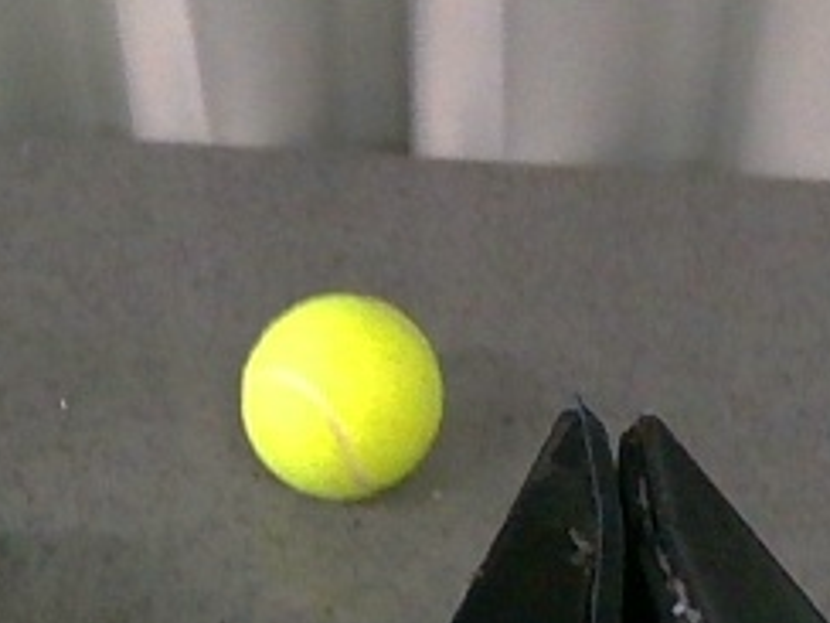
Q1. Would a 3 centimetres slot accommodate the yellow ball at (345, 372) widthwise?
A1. Nope

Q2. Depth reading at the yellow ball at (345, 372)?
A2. Approx. 44 centimetres

